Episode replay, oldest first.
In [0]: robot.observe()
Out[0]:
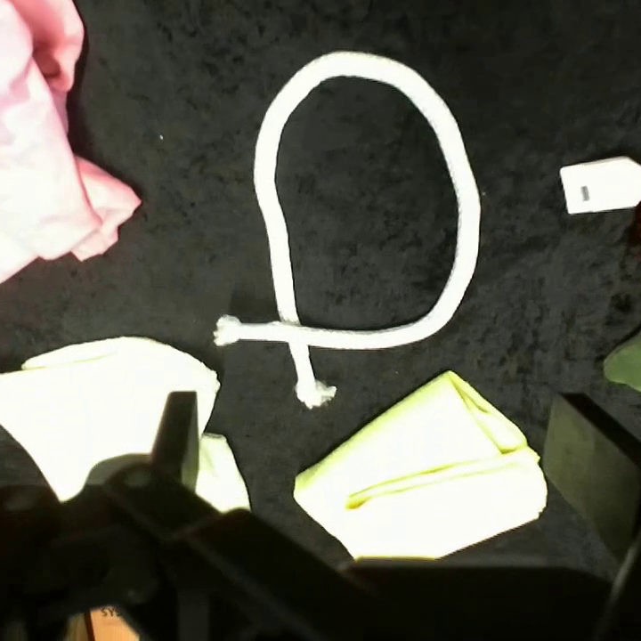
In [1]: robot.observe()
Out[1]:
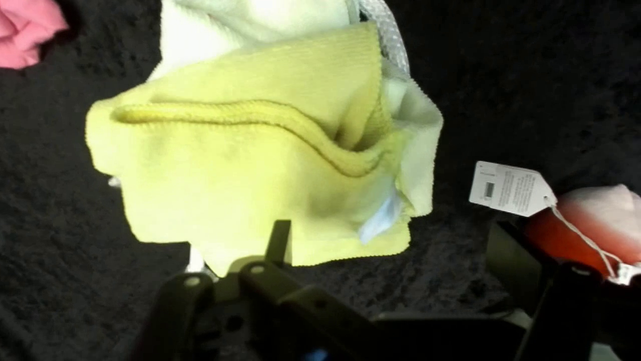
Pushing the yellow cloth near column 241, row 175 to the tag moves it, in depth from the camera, farther
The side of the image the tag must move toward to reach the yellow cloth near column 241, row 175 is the left.
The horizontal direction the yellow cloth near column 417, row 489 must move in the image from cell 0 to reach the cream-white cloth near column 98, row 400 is left.
